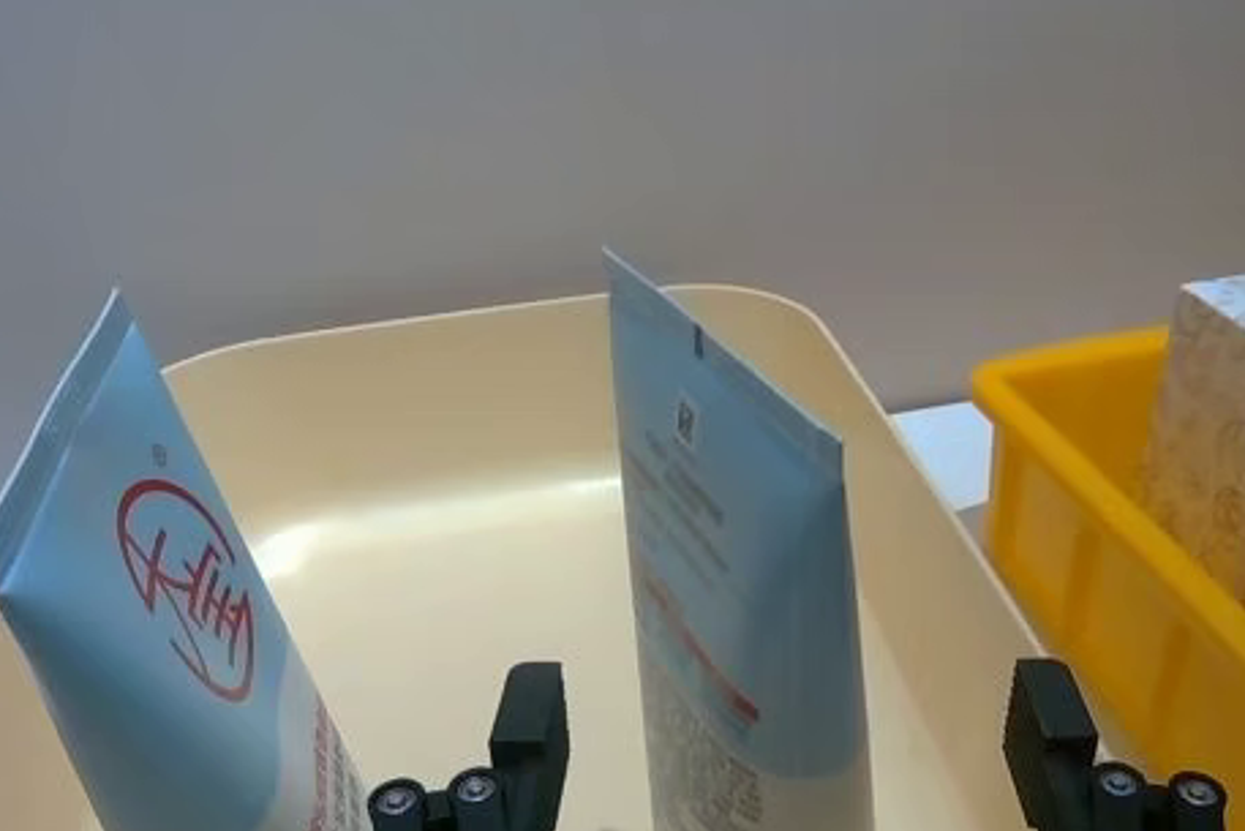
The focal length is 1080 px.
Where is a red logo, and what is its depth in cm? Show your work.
Location: (175, 551)
Opposite edges: (142, 484), (247, 693)
Size in pixels = √((247 − 142)² + (693 − 484)²) = 234 px
Real size ≈ 3.7 cm
Depth = focal length × real size / size in pixels = 1080 × 3.7 / 234 = 17.1 cm
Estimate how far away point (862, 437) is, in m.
0.348
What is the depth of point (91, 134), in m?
0.349
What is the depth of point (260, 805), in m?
0.167
